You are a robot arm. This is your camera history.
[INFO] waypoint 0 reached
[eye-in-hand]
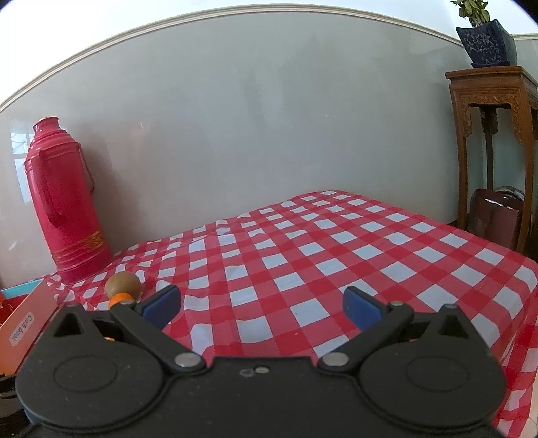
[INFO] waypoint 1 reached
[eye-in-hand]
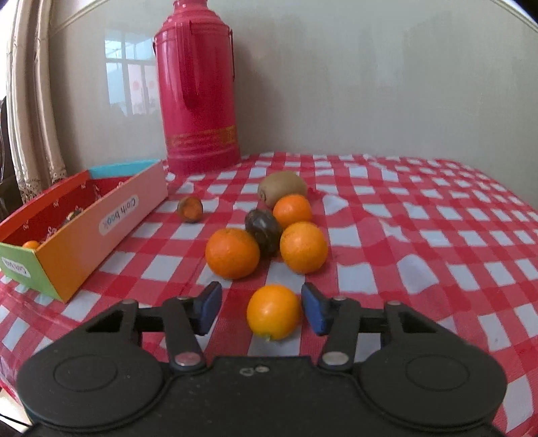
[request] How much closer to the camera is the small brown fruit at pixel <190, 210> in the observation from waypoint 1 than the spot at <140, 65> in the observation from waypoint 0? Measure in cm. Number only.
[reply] 19.5
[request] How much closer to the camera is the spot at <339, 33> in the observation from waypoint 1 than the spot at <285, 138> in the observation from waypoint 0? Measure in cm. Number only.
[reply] 20.3
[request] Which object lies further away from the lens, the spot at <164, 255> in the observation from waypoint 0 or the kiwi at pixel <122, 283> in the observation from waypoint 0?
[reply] spot at <164, 255> in the observation from waypoint 0
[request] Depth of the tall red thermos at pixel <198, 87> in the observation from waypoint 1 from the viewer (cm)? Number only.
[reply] 36.2
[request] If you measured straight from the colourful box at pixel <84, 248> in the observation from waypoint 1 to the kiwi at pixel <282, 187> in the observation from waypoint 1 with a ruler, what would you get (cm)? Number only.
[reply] 21.5
